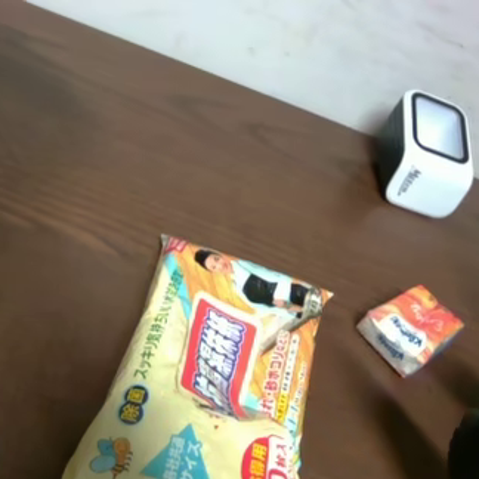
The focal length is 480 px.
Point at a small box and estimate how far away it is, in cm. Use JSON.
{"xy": [411, 325], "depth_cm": 36.5}
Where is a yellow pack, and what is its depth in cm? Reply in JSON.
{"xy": [184, 463], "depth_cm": 21.3}
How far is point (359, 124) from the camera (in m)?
0.628
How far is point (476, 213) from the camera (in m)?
0.592
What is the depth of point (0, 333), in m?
0.277
